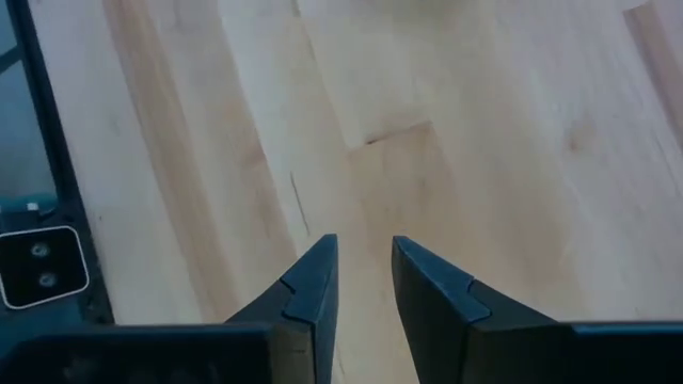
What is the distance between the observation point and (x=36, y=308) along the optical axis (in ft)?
0.628

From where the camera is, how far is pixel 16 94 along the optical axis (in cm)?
25.9

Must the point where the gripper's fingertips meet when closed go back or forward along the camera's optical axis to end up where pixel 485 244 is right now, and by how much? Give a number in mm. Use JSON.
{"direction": "forward", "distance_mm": 51}

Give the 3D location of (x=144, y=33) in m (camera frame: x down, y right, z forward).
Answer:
(-0.103, -0.126, 0.222)

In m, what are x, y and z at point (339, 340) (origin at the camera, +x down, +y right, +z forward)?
(0.077, 0.000, 0.180)

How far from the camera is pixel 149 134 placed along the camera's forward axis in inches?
8.64

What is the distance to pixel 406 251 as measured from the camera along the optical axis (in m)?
0.092

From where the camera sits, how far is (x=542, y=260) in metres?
0.153

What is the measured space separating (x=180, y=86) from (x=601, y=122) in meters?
0.221

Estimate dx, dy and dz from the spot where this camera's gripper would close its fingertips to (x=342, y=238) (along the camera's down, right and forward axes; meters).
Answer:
(0.005, -0.010, 0.071)

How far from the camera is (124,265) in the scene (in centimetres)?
22.5

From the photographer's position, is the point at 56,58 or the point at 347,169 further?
the point at 56,58

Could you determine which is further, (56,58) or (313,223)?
(56,58)

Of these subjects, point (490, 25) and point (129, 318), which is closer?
point (490, 25)

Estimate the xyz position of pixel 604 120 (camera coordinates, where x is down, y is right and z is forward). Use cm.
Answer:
(-3.1, 11.2, 14.6)

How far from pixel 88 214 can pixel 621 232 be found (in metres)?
0.303

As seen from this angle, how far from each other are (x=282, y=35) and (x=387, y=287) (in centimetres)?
14.6

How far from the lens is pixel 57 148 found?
24.5 cm

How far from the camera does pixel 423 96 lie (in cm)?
16.9

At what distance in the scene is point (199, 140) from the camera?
208mm

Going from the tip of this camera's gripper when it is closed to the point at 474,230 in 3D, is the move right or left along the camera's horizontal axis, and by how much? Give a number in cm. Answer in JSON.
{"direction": "right", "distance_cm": 5.2}

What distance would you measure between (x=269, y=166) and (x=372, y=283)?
8.4cm

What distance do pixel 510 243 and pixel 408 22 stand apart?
4.57 inches

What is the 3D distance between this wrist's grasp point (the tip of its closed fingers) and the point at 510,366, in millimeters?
64
